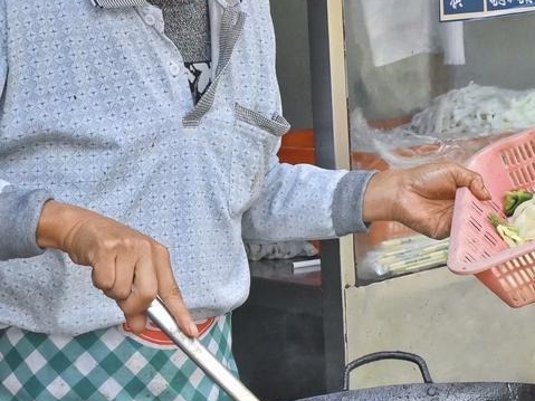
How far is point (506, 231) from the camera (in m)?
2.65
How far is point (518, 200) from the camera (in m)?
2.81
